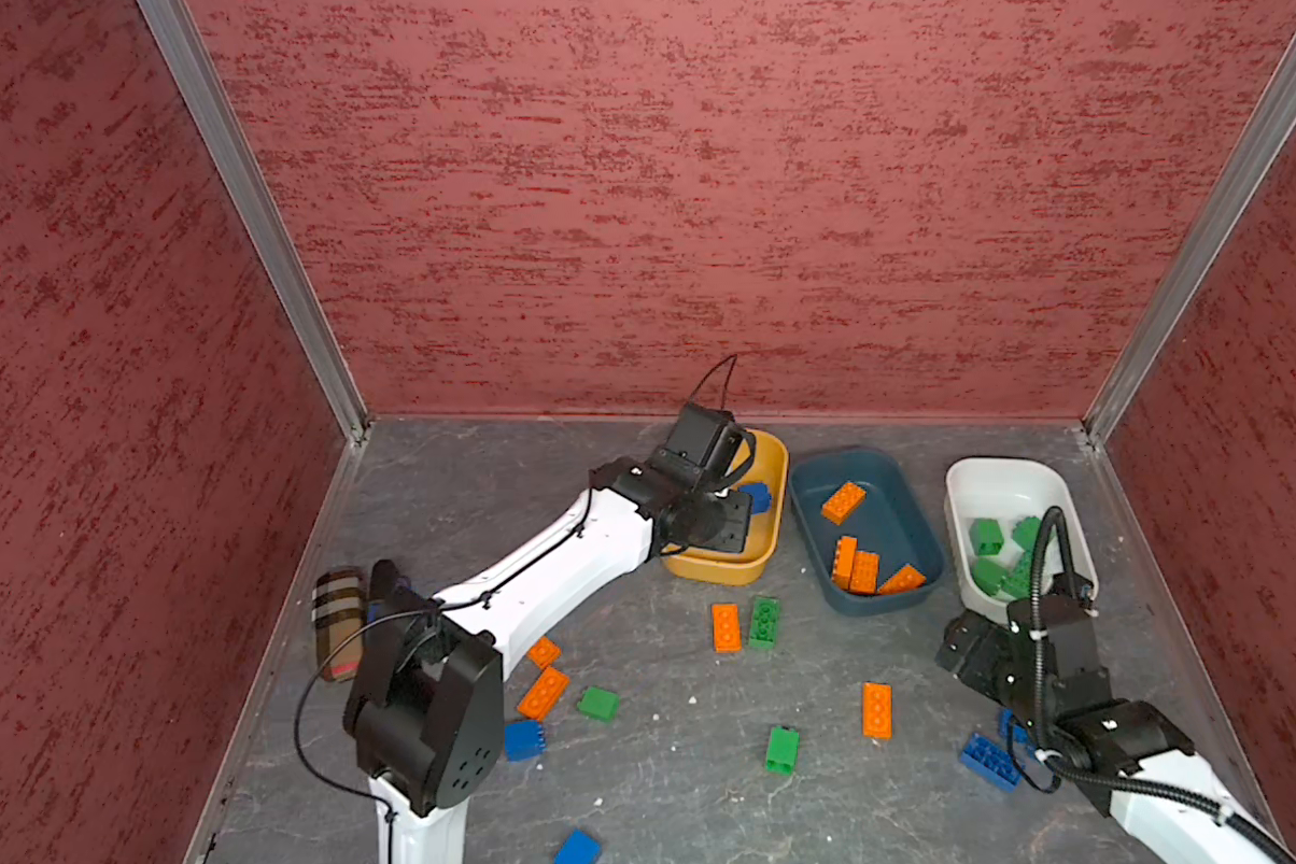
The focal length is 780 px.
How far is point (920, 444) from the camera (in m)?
1.22
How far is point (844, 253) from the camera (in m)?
1.03
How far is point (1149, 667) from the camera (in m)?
0.97
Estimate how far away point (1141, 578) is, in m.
1.09
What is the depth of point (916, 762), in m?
0.90
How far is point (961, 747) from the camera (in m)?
0.91
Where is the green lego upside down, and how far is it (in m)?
(766, 611), 1.003 m
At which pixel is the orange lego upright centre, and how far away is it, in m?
(728, 633), 0.994 m
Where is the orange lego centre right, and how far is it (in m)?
(907, 578), 1.043 m
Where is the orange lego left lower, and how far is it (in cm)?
(539, 699), 93.6 cm
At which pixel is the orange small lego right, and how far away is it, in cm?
(864, 579), 104.1 cm
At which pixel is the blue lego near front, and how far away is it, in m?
(577, 852), 0.833 m
